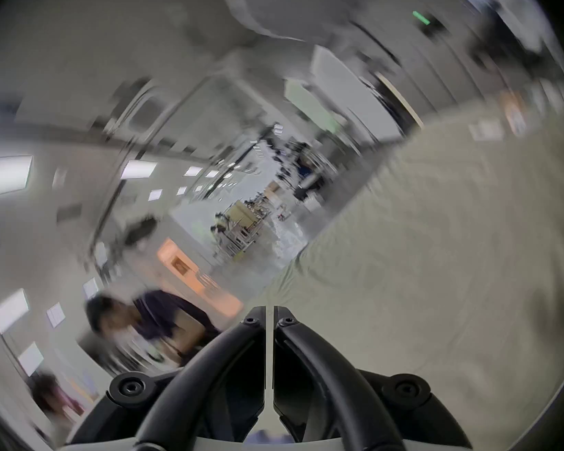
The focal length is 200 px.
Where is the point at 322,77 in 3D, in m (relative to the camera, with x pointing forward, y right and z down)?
(2.387, 0.660, -2.252)

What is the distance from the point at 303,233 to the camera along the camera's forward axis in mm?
2873

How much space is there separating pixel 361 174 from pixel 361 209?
1879mm

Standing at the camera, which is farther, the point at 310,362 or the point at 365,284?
the point at 365,284

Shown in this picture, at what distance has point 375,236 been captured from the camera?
55.3cm

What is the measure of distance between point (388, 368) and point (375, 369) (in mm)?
29

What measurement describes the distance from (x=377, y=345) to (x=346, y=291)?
0.675 feet

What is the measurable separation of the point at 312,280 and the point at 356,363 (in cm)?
40.4

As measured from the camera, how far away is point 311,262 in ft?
2.691

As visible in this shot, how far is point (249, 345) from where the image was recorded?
0.245 ft

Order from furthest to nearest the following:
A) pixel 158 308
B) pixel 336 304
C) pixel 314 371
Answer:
pixel 158 308
pixel 336 304
pixel 314 371

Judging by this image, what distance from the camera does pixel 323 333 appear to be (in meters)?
0.459

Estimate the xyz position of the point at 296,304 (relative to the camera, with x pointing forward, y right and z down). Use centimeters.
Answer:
(68.1, 5.5, 28.9)

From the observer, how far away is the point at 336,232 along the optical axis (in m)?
0.803

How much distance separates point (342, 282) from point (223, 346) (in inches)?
21.12

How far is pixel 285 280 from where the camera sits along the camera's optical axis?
91.4 cm

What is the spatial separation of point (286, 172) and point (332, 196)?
62.14 inches

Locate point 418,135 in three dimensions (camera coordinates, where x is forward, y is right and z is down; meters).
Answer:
(0.654, 0.595, -0.380)

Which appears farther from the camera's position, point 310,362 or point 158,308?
point 158,308

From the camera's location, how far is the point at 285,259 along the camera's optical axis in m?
2.829

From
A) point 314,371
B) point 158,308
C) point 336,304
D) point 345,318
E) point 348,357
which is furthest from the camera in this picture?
point 158,308

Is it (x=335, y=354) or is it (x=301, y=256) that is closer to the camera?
(x=335, y=354)

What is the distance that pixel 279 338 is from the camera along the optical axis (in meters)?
0.083
